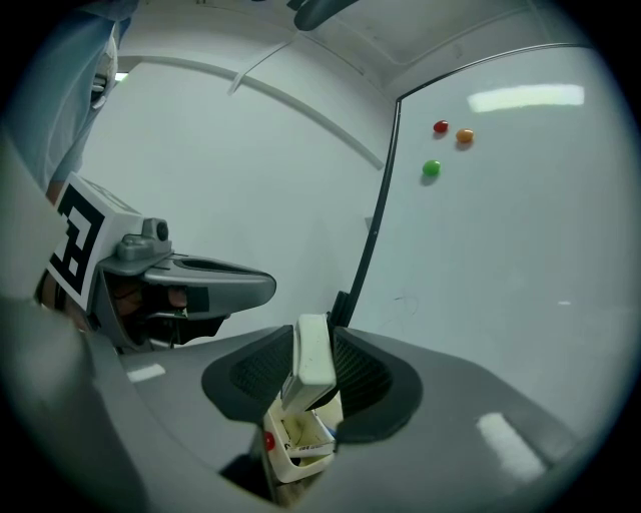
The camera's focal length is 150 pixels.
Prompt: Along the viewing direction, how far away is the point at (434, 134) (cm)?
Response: 18.8cm

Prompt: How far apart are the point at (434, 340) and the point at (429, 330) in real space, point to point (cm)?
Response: 1.2cm

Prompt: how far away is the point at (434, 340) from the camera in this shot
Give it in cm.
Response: 12.7cm

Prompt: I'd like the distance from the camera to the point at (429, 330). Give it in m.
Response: 0.136m

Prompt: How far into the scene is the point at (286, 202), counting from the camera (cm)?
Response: 76.6cm

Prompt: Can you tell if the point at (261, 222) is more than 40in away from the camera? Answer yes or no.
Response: No

